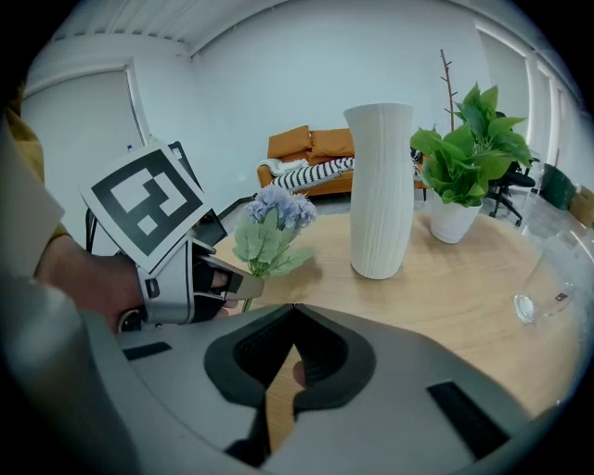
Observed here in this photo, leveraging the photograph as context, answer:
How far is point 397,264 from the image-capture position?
19.1 cm

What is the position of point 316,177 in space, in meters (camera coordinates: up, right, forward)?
(0.541, 0.177, 1.247)

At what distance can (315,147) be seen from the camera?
1380 mm

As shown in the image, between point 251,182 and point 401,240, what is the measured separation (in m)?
2.337

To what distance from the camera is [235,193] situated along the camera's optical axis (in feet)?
7.360

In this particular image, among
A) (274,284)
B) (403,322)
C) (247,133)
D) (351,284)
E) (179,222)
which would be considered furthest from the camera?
(247,133)

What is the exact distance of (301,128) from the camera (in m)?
1.432

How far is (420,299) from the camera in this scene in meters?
0.159

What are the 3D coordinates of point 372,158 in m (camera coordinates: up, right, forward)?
(0.080, 0.078, 0.124)

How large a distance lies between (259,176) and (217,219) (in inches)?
25.36

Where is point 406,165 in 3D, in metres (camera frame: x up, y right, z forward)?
(0.074, 0.116, 0.117)

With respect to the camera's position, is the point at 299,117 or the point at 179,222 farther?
the point at 299,117

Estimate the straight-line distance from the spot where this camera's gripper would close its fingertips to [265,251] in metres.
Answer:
0.089

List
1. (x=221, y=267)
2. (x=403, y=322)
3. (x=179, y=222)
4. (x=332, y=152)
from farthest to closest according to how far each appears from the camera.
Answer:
(x=332, y=152) → (x=403, y=322) → (x=221, y=267) → (x=179, y=222)

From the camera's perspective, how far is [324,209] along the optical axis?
4.661 ft

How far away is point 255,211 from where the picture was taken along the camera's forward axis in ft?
0.656

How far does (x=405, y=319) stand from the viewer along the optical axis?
0.147 m

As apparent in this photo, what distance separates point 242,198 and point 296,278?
95.04 inches

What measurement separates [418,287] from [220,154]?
2.586 meters

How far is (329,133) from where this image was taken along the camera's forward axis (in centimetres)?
135.3

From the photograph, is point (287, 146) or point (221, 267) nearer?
point (221, 267)

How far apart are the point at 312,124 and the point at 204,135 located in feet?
5.000

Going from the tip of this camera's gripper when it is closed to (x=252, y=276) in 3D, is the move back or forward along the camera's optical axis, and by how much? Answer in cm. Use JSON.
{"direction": "forward", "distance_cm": 4.7}

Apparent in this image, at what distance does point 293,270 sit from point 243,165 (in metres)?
2.221

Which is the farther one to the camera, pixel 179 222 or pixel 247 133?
pixel 247 133

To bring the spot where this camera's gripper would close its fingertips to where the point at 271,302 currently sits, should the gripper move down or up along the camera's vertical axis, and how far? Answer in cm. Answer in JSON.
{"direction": "down", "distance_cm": 6.3}

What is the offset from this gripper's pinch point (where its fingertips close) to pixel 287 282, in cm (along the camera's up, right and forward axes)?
(-3.5, -1.1, 14.7)
